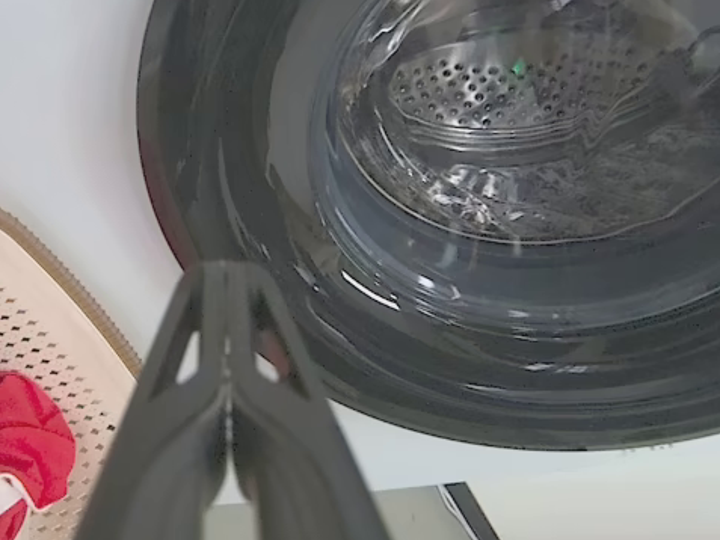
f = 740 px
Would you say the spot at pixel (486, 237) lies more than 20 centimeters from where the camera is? Yep.
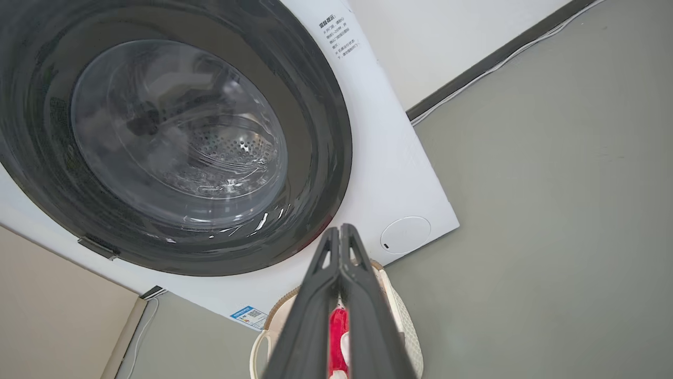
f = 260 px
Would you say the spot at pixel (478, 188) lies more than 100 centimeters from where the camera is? Nope.
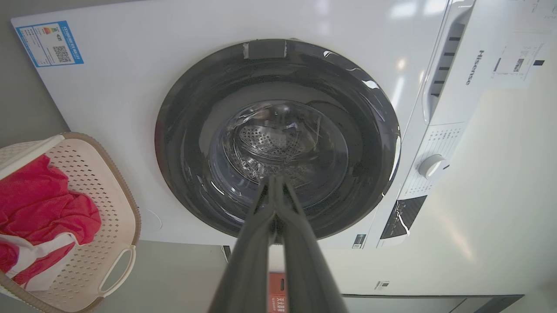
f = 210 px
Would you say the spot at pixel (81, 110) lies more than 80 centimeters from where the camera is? Nope.
